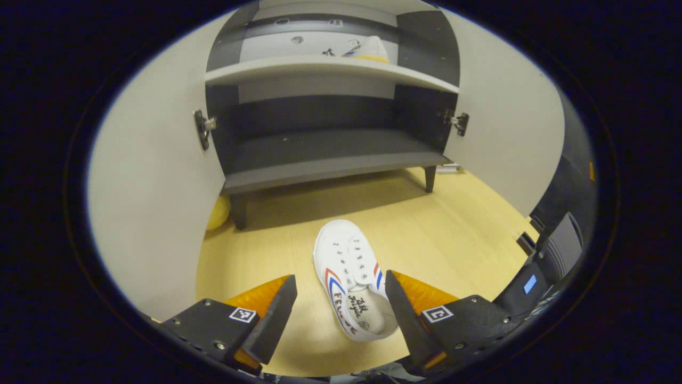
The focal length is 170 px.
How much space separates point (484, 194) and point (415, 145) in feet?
1.08

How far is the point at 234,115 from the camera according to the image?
32.1 cm

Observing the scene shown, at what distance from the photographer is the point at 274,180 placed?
247 millimetres

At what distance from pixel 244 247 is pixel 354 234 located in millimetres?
208

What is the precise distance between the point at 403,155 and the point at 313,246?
268 mm

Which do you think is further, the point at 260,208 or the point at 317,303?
the point at 260,208

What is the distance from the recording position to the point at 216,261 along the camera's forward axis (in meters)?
0.24

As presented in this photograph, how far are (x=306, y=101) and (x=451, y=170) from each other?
53.3 cm

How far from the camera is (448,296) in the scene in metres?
0.08

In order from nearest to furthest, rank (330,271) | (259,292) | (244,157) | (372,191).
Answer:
(259,292), (330,271), (244,157), (372,191)

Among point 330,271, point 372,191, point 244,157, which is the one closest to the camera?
point 330,271

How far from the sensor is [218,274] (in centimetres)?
21.4

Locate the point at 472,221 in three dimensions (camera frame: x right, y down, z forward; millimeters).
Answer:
(329, 78, 327)

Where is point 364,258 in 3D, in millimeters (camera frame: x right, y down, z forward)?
(33, 100, 216)

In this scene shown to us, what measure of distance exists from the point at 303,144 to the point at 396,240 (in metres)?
0.29

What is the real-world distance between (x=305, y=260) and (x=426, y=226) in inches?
9.90

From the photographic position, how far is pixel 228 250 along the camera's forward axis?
25.9cm

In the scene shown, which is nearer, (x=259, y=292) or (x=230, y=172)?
(x=259, y=292)

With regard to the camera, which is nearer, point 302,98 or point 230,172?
point 230,172

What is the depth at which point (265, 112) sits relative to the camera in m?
0.38

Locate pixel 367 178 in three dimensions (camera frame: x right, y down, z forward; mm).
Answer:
(73, -48, 456)

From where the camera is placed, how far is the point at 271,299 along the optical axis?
3.69 inches

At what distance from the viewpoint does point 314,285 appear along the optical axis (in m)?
0.23
